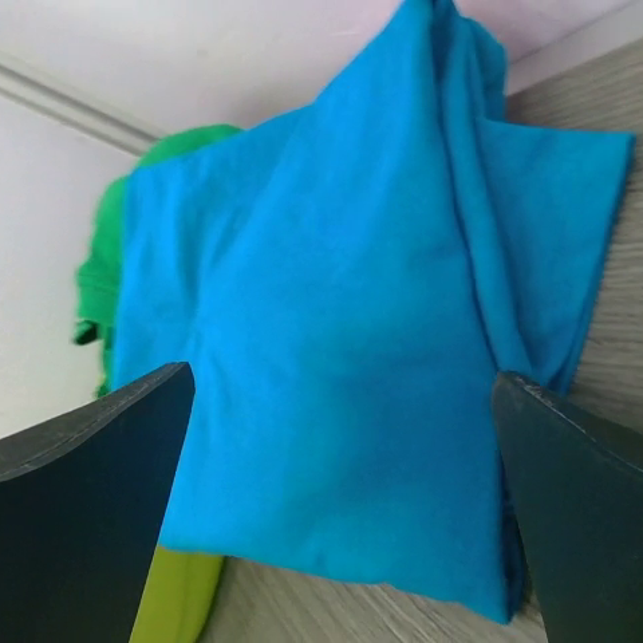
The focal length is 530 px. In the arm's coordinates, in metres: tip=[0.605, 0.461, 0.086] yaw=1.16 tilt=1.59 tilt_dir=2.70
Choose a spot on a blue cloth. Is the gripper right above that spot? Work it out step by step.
Blue cloth: pixel (387, 247)
Spot straight below the gripper: (424, 417)
Gap right in the image ≈ 0.018 m (as if seen from straight overhead; perspective puts the point's pixel left of the landing spot)
Gap up in the image ≈ 0.047 m
Image right, in the arm's axes = (cos(yaw), sin(yaw)) = (cos(1.16), sin(1.16)) = (0.399, 0.917)
Image up, in the arm's axes = (-sin(yaw), cos(yaw)) = (-0.917, 0.399)
Move = gap right × image right + gap up × image up = 0.018 × (0.399, 0.917) + 0.047 × (-0.917, 0.399) = (-0.036, 0.035) m
Goal = tip + move = (0.605, 0.461) + (-0.036, 0.035) = (0.569, 0.496) m
Distance to move = √((-0.036)² + 0.035²) = 0.050 m
Lined up (within 0.02 m)? 0.050 ≥ 0.02, so no
